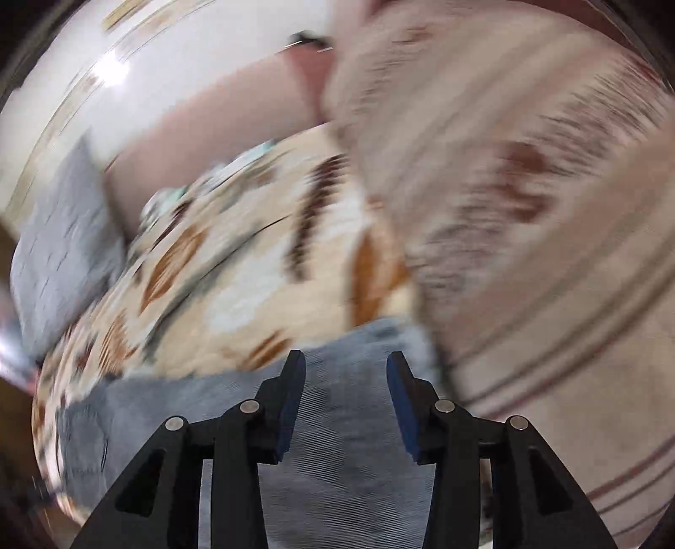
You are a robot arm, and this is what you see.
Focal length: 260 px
Q1. What's the depth to the surface at column 479, row 260? Roughly is fine.
A1. 15 centimeters

Q2. In this photo, does the surface at column 202, row 133 lie less than 70 centimeters from the point the shot was taken from?
A2. yes

Q3. Now find how far the surface at column 479, row 260 is from the surface at column 498, row 206. Roughly is fine.
A3. 4 centimeters

Q4. Compared with the surface at column 515, row 371, is the surface at column 412, row 420 farther from the camera?
A4. no

